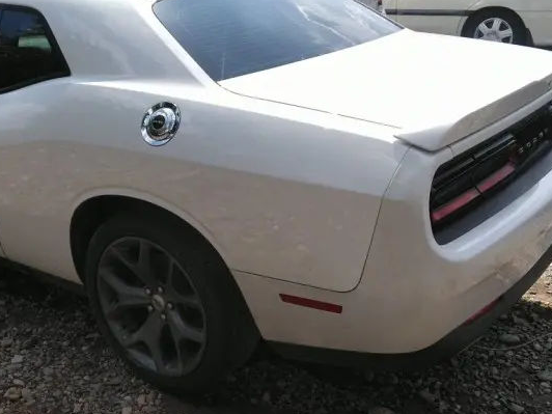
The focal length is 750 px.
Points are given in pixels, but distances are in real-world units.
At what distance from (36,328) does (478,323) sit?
2120 mm

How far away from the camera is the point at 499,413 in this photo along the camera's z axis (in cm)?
302

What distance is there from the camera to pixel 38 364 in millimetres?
3335

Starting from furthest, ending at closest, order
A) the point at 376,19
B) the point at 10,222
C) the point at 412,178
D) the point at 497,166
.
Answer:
the point at 376,19
the point at 10,222
the point at 497,166
the point at 412,178

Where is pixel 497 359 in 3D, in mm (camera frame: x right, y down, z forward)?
(945, 655, 3337)

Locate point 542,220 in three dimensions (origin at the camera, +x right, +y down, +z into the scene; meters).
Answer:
(0.94, 0.05, 2.78)

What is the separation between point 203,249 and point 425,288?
79 cm

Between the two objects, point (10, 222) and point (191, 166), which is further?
point (10, 222)

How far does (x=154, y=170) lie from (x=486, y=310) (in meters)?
1.24

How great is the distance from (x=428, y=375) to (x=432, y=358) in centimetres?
75

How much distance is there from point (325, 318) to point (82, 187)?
1110mm

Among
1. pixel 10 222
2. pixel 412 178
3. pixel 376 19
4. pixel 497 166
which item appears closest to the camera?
pixel 412 178

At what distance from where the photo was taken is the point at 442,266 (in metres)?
2.35

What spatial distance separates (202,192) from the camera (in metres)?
2.57

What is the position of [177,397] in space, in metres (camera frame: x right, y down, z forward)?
(-0.40, 0.79, 3.07)

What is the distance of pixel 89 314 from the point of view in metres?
3.73

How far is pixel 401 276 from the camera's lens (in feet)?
7.60

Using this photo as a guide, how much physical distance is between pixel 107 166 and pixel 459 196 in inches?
49.9

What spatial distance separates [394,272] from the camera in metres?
2.32

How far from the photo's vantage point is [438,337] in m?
2.49

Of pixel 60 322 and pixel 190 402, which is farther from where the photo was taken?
pixel 60 322

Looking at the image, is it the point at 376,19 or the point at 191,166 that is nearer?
the point at 191,166

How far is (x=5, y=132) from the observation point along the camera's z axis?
10.3ft
